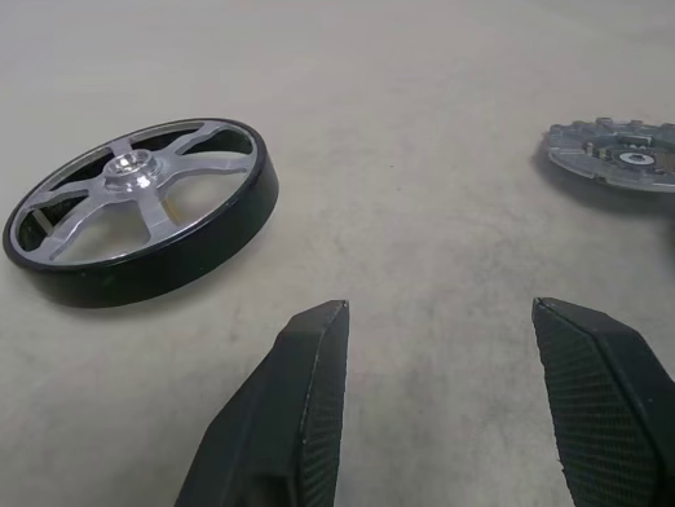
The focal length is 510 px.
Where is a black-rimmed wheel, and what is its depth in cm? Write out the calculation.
Position in the image: (124, 181)
Opposite edges: (21, 266), (269, 161)
Size in the image = sqrt((269 - 21)^2 + (266 - 161)^2) = 269 px
Actual size: about 8.1 cm
Depth = focal length * actual size / size in the image = 510 * 8.1 / 269 = 15.4 cm
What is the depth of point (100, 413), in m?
0.14
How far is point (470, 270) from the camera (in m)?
0.19
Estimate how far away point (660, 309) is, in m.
0.18
